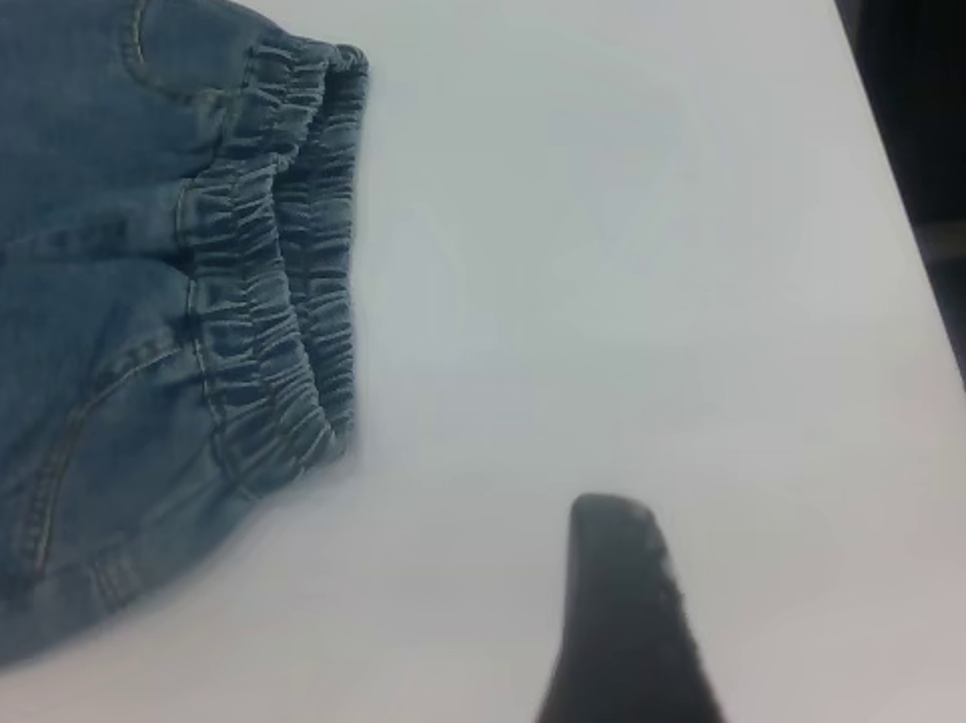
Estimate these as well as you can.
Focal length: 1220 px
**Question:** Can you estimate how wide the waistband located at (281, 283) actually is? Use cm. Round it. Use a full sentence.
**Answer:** The waistband located at (281, 283) has a width of 6 centimetres.

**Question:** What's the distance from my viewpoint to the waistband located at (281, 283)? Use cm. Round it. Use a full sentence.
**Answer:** The waistband located at (281, 283) appears at a camera distance of 49 centimetres.

